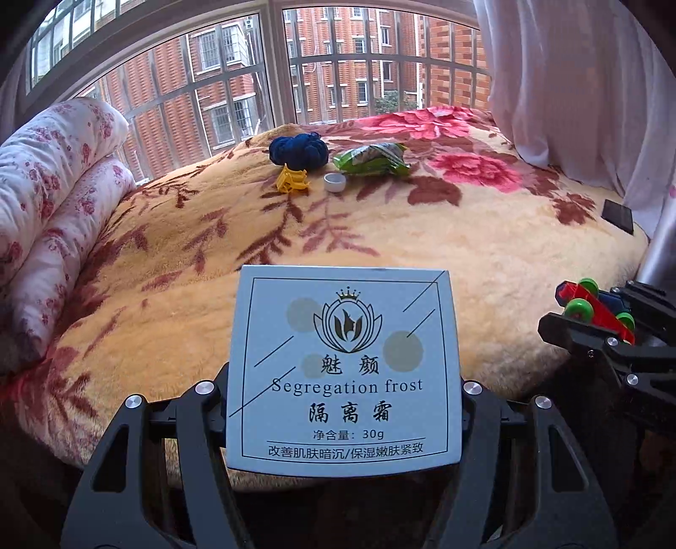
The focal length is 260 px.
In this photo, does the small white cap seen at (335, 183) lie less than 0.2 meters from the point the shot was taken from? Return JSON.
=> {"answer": false}
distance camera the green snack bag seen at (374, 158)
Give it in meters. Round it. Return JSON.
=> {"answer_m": 0.37}
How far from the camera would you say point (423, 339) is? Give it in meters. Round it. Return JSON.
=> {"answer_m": 0.06}
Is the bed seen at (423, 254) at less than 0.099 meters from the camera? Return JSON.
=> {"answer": false}
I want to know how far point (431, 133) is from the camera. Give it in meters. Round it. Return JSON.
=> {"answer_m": 0.57}
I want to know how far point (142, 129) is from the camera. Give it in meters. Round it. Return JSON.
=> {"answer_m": 0.54}
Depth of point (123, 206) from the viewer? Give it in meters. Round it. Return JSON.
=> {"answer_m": 0.40}
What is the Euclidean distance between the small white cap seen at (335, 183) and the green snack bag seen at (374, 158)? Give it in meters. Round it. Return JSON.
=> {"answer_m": 0.08}
